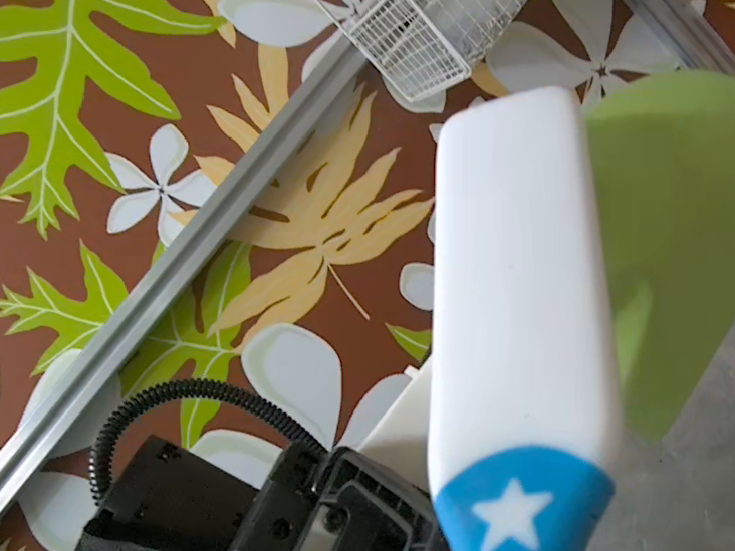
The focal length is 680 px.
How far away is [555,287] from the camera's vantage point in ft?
0.391

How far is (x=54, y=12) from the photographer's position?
666mm

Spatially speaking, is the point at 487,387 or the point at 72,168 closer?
the point at 487,387

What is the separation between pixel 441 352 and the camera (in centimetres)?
12.2

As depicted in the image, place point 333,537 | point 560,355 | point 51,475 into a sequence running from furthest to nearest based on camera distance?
point 51,475
point 333,537
point 560,355

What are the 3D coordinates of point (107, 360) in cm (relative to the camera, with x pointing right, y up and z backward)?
(-21.4, -7.2, -63.4)

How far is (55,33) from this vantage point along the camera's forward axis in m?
0.666

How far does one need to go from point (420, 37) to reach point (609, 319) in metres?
0.504

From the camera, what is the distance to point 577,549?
0.092 meters

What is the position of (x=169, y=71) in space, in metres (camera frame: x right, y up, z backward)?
(-0.167, 0.166, -0.678)

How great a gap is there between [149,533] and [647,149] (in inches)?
9.53

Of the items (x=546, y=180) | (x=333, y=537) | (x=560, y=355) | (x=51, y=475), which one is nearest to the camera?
(x=560, y=355)

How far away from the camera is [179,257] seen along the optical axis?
2.125 ft

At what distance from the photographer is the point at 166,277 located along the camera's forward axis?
0.645m

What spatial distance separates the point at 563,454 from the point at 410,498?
108 millimetres

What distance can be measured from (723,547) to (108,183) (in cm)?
57.8

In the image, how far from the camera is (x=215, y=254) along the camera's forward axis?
67.8cm

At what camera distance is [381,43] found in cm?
64.8

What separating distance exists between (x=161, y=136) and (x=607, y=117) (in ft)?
1.845

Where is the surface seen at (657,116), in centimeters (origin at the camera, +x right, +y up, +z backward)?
(7.5, 3.8, -16.7)

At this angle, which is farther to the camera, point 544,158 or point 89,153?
point 89,153

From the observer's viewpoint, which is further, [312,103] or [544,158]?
[312,103]

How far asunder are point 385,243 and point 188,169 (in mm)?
190
